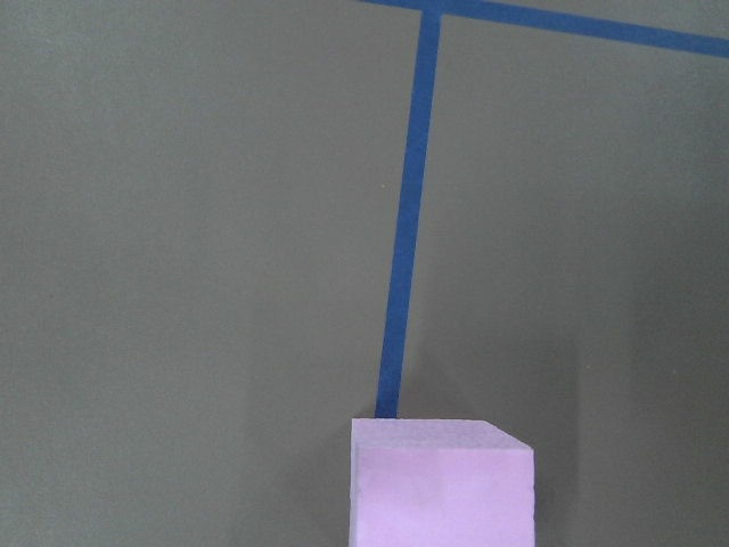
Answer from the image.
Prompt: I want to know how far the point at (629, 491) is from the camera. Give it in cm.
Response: 24.2cm, roughly.

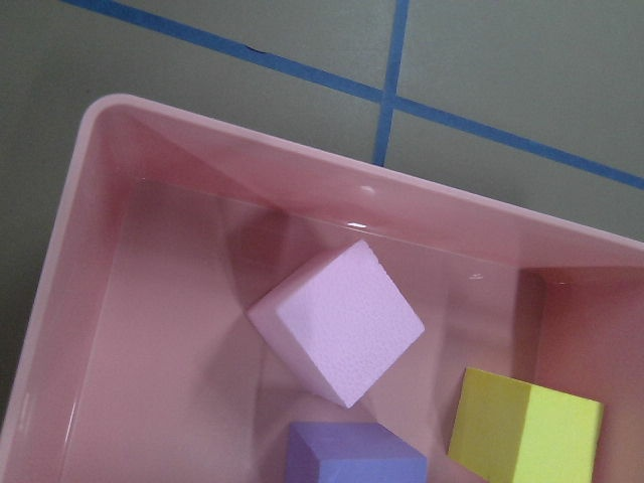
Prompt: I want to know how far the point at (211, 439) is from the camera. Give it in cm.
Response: 27.2cm, roughly.

